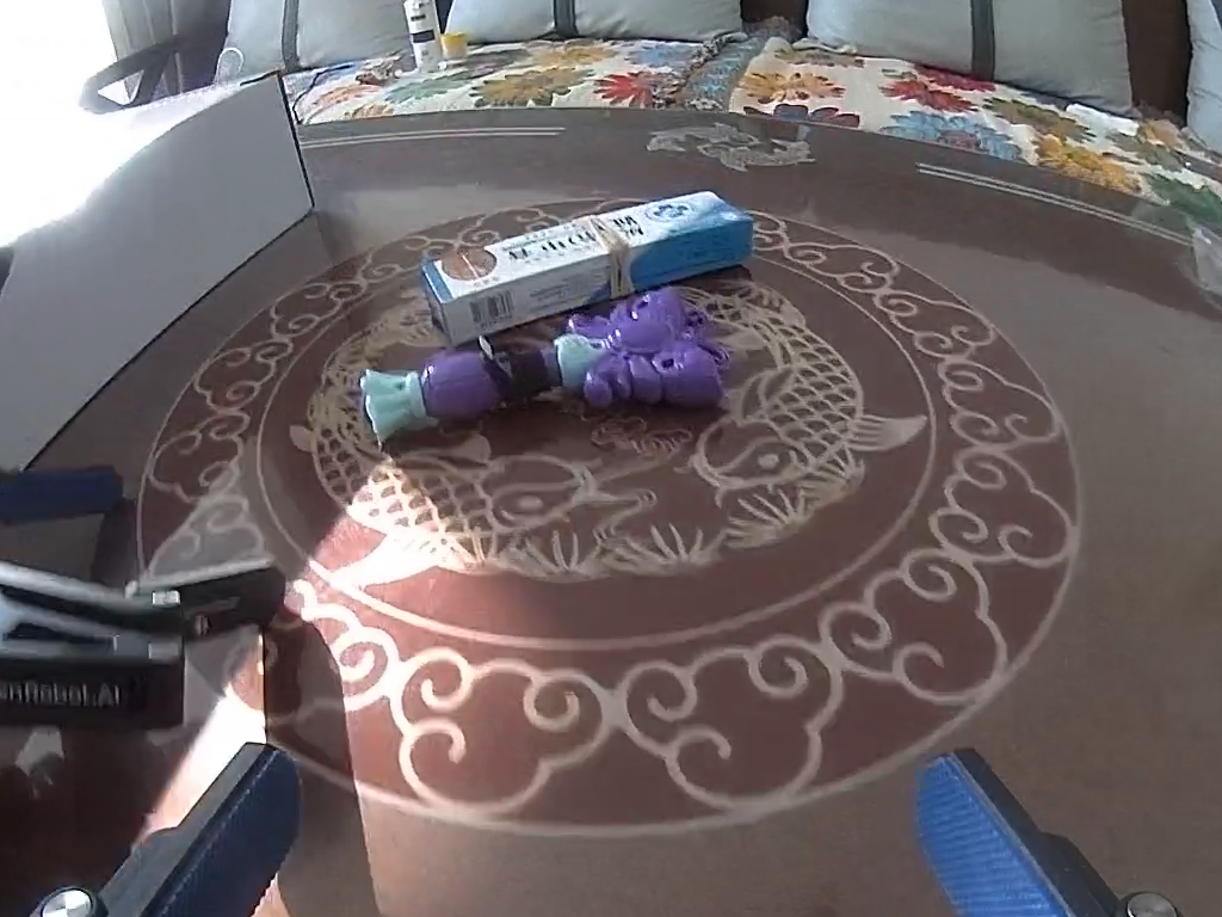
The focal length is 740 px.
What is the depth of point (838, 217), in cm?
35.3
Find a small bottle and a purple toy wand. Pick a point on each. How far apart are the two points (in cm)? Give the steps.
Small bottle: pixel (421, 13), depth: about 92.9 cm
Purple toy wand: pixel (647, 352), depth: about 24.4 cm
Difference in the image plane: about 83.1 cm
Depth difference = 92.9 - 24.4 = 68.5 cm
Distance = sqrt(difference in the image plane^2 + depth difference^2) = sqrt(83.1^2 + 68.5^2) = 107.7 cm
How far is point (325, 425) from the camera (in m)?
0.263
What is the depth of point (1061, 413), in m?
0.238
